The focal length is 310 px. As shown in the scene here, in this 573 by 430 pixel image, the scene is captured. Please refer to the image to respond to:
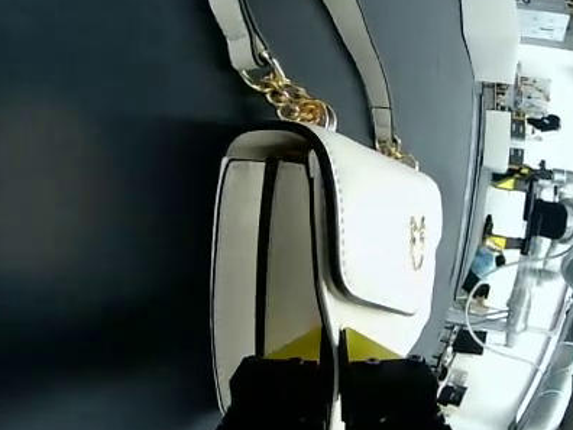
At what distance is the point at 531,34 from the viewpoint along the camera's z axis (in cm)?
274.5

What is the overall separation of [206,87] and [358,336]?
116 mm

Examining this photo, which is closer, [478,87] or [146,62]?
[146,62]

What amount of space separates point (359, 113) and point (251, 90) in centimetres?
11.4

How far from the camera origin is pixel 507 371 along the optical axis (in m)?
3.400

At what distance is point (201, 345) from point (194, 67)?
0.124 meters

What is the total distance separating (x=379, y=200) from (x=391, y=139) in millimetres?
131

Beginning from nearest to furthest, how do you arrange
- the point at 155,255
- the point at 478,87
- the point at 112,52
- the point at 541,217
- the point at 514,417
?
the point at 112,52, the point at 155,255, the point at 541,217, the point at 478,87, the point at 514,417

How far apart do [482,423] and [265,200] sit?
19.479 ft

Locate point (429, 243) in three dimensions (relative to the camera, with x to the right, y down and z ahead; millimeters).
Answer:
(91, 18, 180)

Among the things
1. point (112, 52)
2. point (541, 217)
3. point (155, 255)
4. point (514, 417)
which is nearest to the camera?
point (112, 52)

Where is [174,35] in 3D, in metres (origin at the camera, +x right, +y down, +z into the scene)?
(-0.047, -0.070, 0.101)

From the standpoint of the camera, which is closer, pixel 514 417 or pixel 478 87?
pixel 478 87

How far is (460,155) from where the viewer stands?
664 mm

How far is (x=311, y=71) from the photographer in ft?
0.558

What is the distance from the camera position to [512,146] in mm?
3599

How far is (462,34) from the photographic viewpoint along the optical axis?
57.8cm

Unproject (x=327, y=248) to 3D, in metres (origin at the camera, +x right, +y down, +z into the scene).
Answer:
(0.014, 0.012, 0.107)

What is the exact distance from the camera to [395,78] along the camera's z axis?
0.271 m

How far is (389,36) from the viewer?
0.249m

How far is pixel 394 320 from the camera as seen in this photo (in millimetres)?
142

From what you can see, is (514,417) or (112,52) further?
(514,417)

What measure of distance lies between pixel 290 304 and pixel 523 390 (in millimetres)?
5555
